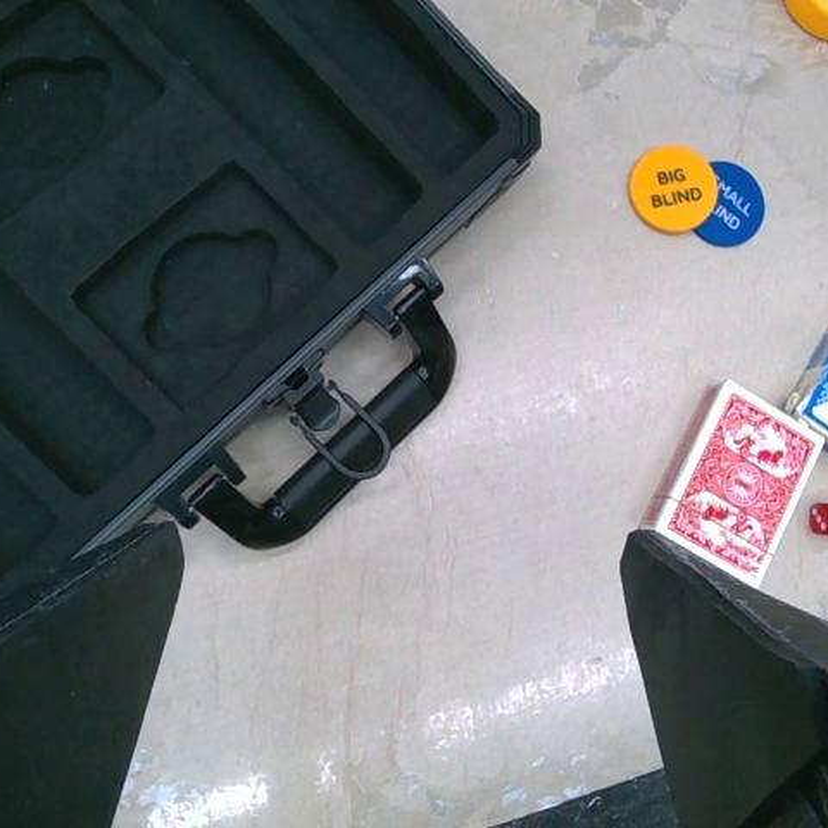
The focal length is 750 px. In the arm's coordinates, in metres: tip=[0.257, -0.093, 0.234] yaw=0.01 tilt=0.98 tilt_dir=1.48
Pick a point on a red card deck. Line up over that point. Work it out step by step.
Red card deck: pixel (735, 478)
Where the gripper would land: (348, 525)
Offset right in the image ~ 0.199 m
Offset up in the image ~ 0.026 m
Image right, in the arm's axes = (cos(yaw), sin(yaw)) = (cos(0.01), sin(0.01)) = (1.000, 0.010)
Image up, in the arm's axes = (-sin(yaw), cos(yaw)) = (-0.010, 1.000)
Move = offset right * image right + offset up * image up = 0.199 * (1.000, 0.010) + 0.026 * (-0.010, 1.000) = (0.199, 0.028) m
Target = tip + move = (0.257, -0.093) + (0.199, 0.028) = (0.456, -0.065) m
Length of the move = sqrt(0.199**2 + 0.028**2) = 0.201 m
Lined up before the move (within 0.02 m)? 0.201 >= 0.02, so no
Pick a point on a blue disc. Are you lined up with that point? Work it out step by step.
Blue disc: pixel (735, 223)
Where the gripper would land: (348, 525)
Offset right in the image ~ 0.212 m
Offset up in the image ~ 0.170 m
Image right, in the arm's axes = (cos(yaw), sin(yaw)) = (cos(0.01), sin(0.01)) = (1.000, 0.010)
Image up, in the arm's axes = (-sin(yaw), cos(yaw)) = (-0.010, 1.000)
Move = offset right * image right + offset up * image up = 0.212 * (1.000, 0.010) + 0.170 * (-0.010, 1.000) = (0.210, 0.172) m
Target = tip + move = (0.257, -0.093) + (0.210, 0.172) = (0.467, 0.079) m
Length of the move = sqrt(0.210**2 + 0.172**2) = 0.271 m
Lined up (within 0.02 m)? 0.271 >= 0.02, so no
